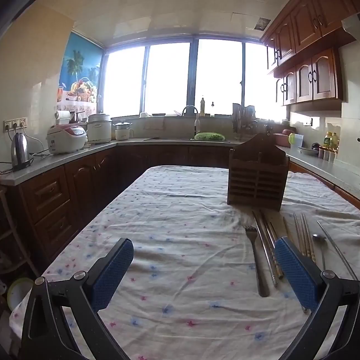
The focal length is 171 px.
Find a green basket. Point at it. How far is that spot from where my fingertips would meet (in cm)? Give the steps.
Where the fingertips would meet: at (204, 234), depth: about 13.1 cm
Green basket: at (209, 136), depth: about 151.7 cm
Forward = object depth - fingertip depth = 151.7 - 13.1 = 138.6 cm
Right of the fingertips: about 4.1 cm
Down from the fingertips: about -52.0 cm
Distance = sqrt(forward^2 + right^2 + down^2) = sqrt(138.6^2 + 4.1^2 + (-52.0)^2) = 148.1 cm
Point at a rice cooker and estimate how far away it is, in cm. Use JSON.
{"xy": [67, 137], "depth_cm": 85.2}
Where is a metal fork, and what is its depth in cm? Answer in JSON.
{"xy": [256, 260], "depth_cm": 24.3}
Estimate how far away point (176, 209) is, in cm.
38.9
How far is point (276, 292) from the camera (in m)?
0.181
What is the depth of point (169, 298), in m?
0.174
